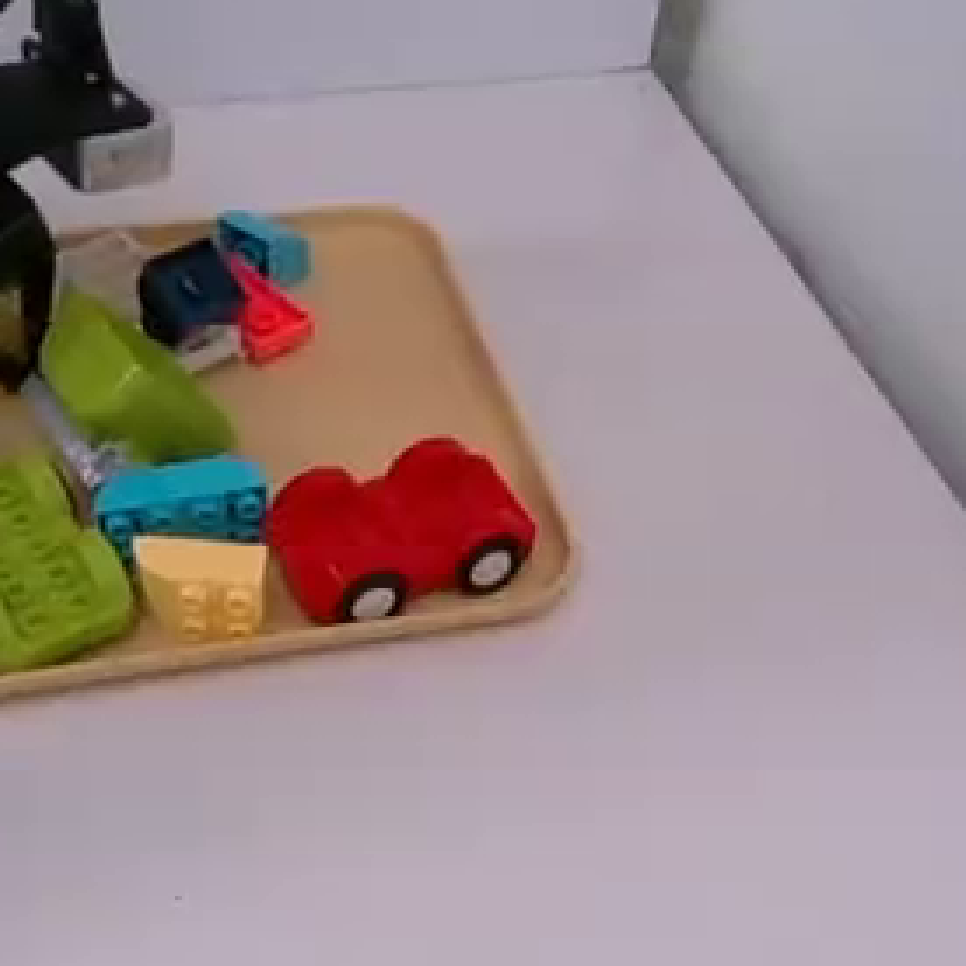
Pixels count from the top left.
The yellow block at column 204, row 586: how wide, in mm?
42 millimeters
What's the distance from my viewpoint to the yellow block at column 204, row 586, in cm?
47.9 centimeters
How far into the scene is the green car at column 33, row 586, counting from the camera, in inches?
18.9 inches
